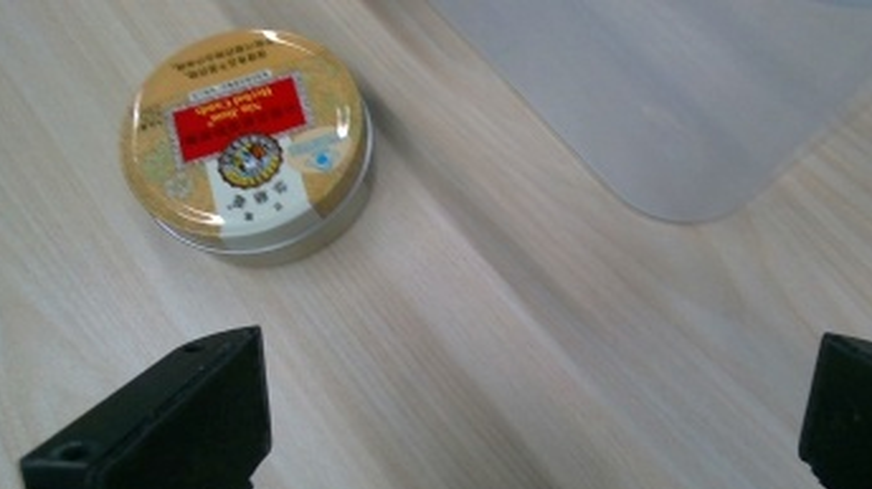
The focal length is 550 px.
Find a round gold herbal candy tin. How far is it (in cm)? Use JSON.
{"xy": [244, 140], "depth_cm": 15.5}
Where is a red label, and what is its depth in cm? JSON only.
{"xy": [259, 110], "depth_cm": 15.8}
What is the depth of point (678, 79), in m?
0.187
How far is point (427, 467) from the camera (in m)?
0.153
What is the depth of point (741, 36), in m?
0.192
